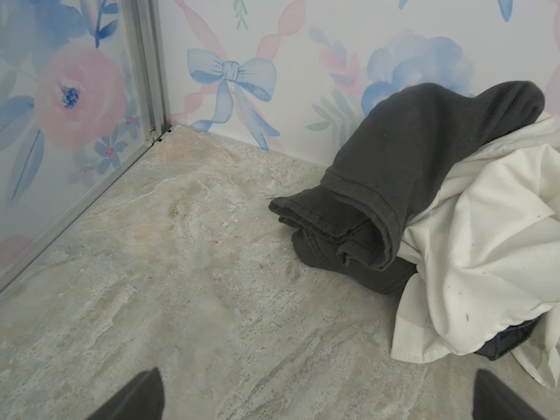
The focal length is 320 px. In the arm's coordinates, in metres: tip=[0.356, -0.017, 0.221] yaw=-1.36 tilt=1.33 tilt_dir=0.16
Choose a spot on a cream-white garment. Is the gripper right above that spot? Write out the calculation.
Cream-white garment: at (526, 243)
Going straight down, the gripper lands: below the picture
Offset right in the picture ≈ 0.179 m
Offset up in the picture ≈ 0.128 m
Picture right, in the arm's axes = (cos(yaw), sin(yaw)) = (cos(-1.36), sin(-1.36)) = (0.209, -0.978)
Picture up, in the arm's axes = (-sin(yaw), cos(yaw)) = (0.978, 0.209)
Move = offset right × picture right + offset up × picture up = 0.179 × (0.209, -0.978) + 0.128 × (0.978, 0.209) = (0.163, -0.148) m
Target = tip + move = (0.356, -0.017) + (0.163, -0.148) = (0.519, -0.165) m
Length of the move = √(0.163² + (-0.148)²) = 0.220 m
Lined up (within 0.02 m)? 0.220 ≥ 0.02, so no
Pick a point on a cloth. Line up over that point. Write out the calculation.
Cloth: at (428, 126)
Going straight down, the gripper lands: below the picture
Offset right in the picture ≈ 0.116 m
Offset up in the picture ≈ 0.232 m
Picture right, in the arm's axes = (cos(yaw), sin(yaw)) = (cos(-1.36), sin(-1.36)) = (0.209, -0.978)
Picture up, in the arm's axes = (-sin(yaw), cos(yaw)) = (0.978, 0.209)
Move = offset right × picture right + offset up × picture up = 0.116 × (0.209, -0.978) + 0.232 × (0.978, 0.209) = (0.251, -0.065) m
Target = tip + move = (0.356, -0.017) + (0.251, -0.065) = (0.607, -0.082) m
Length of the move = √(0.251² + (-0.065)²) = 0.259 m
Lined up to begin with (within 0.02 m)? 0.259 ≥ 0.02, so no
